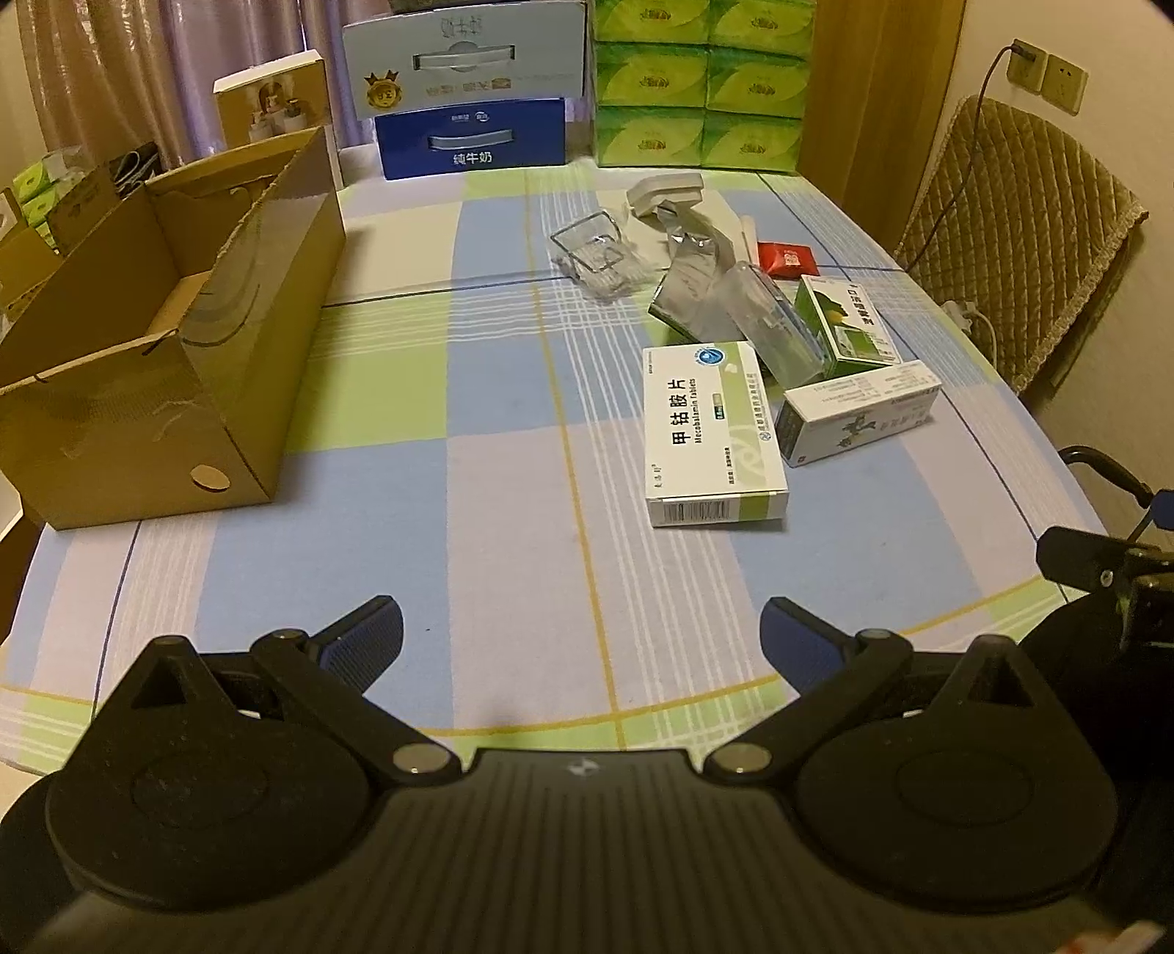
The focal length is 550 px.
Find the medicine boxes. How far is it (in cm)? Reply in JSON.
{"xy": [709, 434], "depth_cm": 28.5}
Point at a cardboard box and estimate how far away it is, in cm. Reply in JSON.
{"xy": [168, 352], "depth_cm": 19.2}
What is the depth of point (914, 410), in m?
0.32
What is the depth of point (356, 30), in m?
0.42
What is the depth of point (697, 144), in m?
0.58
